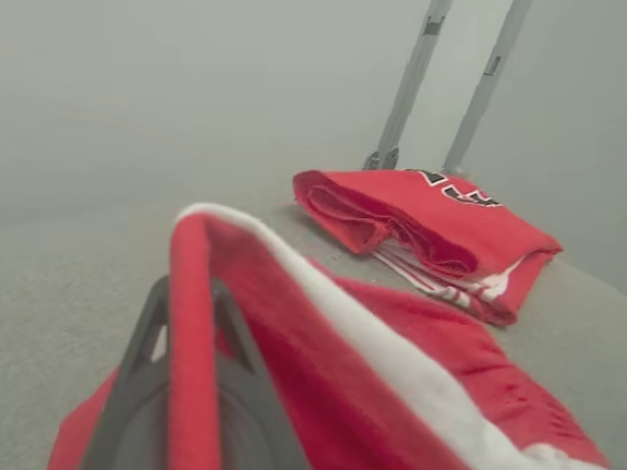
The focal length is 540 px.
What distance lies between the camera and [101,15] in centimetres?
58.1

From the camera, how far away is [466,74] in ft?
3.73

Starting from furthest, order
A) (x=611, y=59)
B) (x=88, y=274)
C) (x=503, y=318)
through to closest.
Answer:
(x=611, y=59)
(x=503, y=318)
(x=88, y=274)

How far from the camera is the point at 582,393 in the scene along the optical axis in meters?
0.36

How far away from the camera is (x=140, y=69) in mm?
657

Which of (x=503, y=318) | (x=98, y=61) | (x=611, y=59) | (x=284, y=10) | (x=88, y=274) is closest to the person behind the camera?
(x=88, y=274)

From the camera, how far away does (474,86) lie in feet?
3.70

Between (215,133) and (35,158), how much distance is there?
0.29 m

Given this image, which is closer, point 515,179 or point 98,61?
point 98,61

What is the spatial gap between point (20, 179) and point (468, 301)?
1.677 feet

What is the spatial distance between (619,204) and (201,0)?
0.77 meters

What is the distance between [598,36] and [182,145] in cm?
71.4

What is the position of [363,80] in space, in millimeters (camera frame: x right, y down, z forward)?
(91, -290, 1048)

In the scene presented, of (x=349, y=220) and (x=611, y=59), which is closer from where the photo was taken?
(x=349, y=220)

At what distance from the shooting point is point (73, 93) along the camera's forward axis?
60.2cm

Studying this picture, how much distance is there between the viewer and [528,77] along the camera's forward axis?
1060 mm

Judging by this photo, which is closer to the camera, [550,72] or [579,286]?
[579,286]

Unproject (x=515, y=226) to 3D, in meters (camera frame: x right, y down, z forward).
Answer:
(0.173, -0.008, 0.521)

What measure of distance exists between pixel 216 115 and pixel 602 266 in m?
0.72

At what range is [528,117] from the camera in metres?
1.07

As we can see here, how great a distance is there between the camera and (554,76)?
1.04m

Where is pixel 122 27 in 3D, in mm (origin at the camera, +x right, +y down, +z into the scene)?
(-224, -248, 609)

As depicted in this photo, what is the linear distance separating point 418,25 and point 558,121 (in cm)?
30.7
